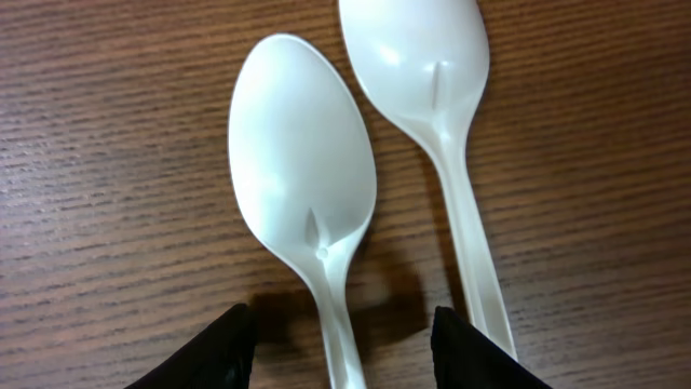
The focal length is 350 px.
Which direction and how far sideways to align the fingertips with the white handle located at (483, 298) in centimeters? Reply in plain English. Maybe 4.2 cm to the right.
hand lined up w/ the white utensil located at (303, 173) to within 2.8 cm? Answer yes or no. No.
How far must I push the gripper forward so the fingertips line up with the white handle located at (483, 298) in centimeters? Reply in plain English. 1.0 cm in the pointing direction.
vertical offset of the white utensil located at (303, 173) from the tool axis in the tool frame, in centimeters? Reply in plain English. It's 3.7 cm up in the gripper's frame.
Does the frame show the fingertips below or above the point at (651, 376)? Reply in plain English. In the frame, the fingertips are above the point at (651, 376).
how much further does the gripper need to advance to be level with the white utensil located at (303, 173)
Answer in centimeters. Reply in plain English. 1.5 cm.
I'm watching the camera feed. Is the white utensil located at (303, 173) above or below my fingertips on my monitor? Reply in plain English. In the 2D image, the white utensil located at (303, 173) is above the fingertips.
